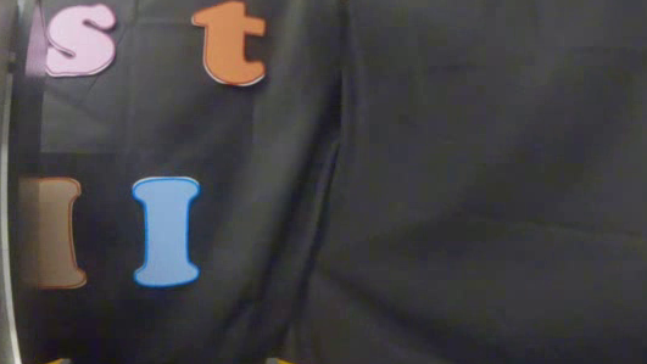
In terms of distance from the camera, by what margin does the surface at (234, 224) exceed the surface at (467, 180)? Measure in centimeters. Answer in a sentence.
The distance from the camera to the surface at (234, 224) exceeds that to the surface at (467, 180) by 19.3cm.
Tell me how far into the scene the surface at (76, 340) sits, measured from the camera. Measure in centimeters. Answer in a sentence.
The depth of the surface at (76, 340) is 80.3cm.
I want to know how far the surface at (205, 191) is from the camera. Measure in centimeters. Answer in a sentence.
The surface at (205, 191) appears at a camera distance of 95.7cm.
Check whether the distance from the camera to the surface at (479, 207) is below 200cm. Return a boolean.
true
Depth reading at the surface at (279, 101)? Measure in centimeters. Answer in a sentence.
The distance from the camera to the surface at (279, 101) is 101.1cm.
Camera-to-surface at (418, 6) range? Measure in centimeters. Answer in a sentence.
The surface at (418, 6) is at a depth of 87.7cm.
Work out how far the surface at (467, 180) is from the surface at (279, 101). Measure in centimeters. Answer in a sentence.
The segment joining the surface at (467, 180) and the surface at (279, 101) has a length of 51.5cm.
